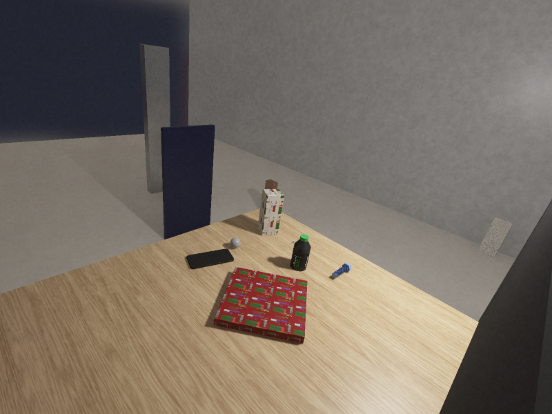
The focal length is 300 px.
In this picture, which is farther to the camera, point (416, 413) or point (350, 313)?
point (350, 313)

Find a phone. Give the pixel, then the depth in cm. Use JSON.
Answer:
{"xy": [209, 259], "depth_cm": 105.2}

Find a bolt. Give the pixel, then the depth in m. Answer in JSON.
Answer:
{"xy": [342, 270], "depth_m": 1.078}

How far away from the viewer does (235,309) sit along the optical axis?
0.84 metres

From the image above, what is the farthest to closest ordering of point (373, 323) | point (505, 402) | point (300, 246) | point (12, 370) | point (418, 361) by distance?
point (300, 246)
point (373, 323)
point (418, 361)
point (12, 370)
point (505, 402)

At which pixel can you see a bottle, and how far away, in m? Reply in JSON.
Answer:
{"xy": [301, 253], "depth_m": 1.040}

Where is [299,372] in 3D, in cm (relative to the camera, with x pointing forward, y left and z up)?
(72.3, -5.7, -40.0)

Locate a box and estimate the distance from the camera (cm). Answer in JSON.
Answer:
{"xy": [264, 305], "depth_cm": 86.9}

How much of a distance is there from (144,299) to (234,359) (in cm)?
32.4

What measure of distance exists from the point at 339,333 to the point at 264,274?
29.3 cm

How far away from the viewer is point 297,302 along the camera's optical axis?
2.946 feet

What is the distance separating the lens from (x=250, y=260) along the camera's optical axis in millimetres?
1091

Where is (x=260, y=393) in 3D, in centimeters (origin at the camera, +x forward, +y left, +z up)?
(66.5, 3.4, -41.4)

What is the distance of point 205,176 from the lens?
248.5cm

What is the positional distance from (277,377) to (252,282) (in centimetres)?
30.4

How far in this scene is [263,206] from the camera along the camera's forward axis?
122.1 centimetres

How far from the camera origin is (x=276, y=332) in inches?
31.29

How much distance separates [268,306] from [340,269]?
336 millimetres

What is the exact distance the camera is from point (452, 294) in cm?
235.3

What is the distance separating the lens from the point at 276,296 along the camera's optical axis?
90.9cm

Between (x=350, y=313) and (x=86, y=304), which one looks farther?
(x=350, y=313)
